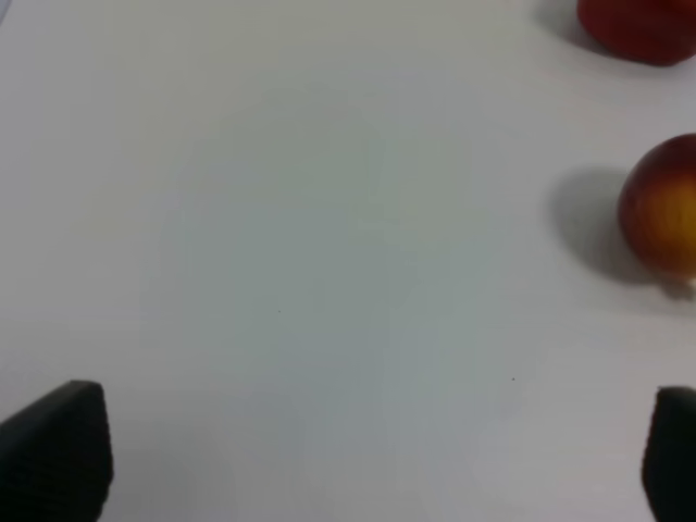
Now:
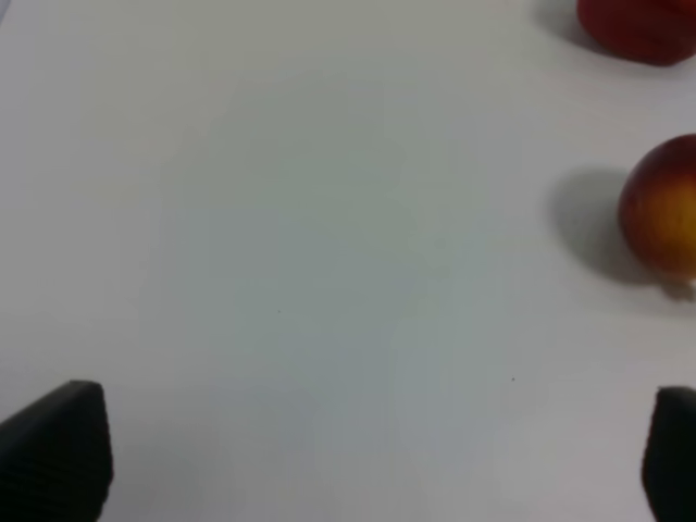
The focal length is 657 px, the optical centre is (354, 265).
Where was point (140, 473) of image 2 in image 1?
[140, 473]
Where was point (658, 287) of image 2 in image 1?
[658, 286]
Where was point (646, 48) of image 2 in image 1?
[646, 48]
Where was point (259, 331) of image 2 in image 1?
[259, 331]
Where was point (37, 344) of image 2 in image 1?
[38, 344]
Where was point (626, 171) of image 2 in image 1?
[626, 171]
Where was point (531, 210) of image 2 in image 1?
[531, 210]
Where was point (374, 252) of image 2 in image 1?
[374, 253]
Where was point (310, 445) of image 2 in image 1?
[309, 445]
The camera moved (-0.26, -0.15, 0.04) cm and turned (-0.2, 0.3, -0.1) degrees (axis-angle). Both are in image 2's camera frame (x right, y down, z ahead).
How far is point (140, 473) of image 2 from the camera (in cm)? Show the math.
In image 1: (140, 473)
Lens distortion: small
Corrected for the turn = (140, 473) rotated by (0.2, -0.3, 0.1) degrees = (136, 470)
Shift in x = 136 - 140 = -4 px, too small to triangulate
Depth: about 32.9 cm
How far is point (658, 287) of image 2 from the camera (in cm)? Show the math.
In image 1: (658, 286)
Lens distortion: small
Corrected for the turn = (658, 286) rotated by (0.2, -0.3, 0.1) degrees = (654, 284)
Shift in x = 654 - 658 = -4 px, too small to triangulate
Depth: about 38.8 cm
